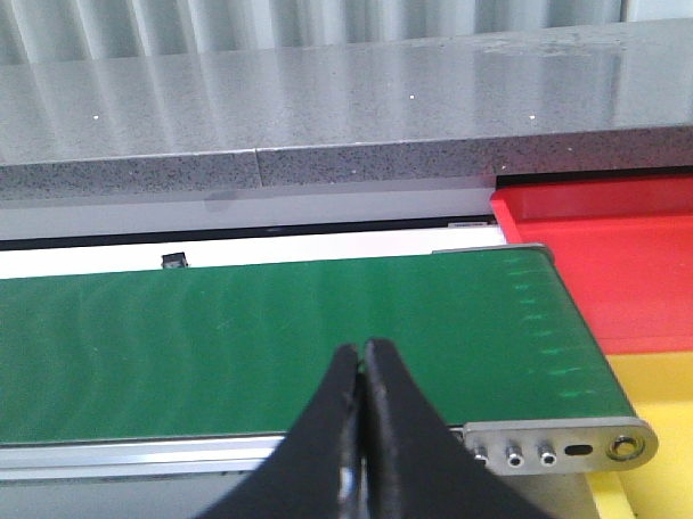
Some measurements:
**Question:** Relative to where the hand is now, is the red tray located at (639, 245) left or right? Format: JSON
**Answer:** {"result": "right"}

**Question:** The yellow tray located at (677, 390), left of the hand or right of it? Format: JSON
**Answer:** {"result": "right"}

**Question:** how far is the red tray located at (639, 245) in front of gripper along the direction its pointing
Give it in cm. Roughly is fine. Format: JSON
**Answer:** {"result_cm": 36}

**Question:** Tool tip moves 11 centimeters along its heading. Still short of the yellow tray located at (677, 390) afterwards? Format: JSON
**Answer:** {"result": true}

